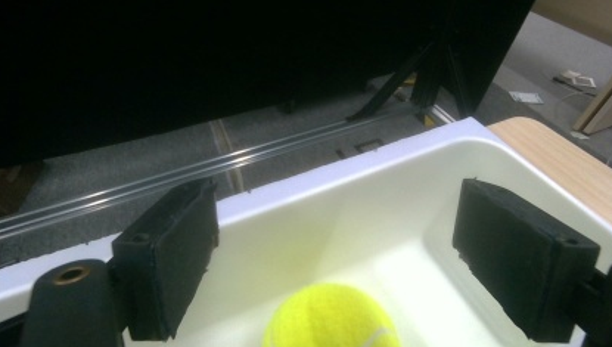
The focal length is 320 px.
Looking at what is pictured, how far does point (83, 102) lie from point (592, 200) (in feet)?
3.803

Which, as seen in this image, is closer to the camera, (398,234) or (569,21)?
(398,234)

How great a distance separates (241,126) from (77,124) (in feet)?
1.818

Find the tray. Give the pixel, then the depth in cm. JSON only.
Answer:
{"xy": [350, 197], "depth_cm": 16.3}

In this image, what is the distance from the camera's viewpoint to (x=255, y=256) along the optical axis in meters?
0.159

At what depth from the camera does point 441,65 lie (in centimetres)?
126.1

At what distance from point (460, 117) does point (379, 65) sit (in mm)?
388

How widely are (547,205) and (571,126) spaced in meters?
1.623

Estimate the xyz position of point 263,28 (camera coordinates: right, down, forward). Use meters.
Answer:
(-0.134, -0.452, 1.002)

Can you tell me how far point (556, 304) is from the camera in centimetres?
6.7

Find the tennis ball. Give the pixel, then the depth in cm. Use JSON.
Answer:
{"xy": [331, 324], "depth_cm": 14.3}

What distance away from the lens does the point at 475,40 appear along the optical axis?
1.115 metres

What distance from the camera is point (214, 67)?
1035 mm

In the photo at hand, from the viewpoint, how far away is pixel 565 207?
0.495 ft

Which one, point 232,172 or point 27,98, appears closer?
point 27,98

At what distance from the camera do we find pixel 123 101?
99.7cm

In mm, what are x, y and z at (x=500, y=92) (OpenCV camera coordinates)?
(959, -400, 1567)

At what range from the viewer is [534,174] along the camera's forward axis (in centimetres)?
16.2

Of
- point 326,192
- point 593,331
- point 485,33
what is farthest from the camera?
point 485,33
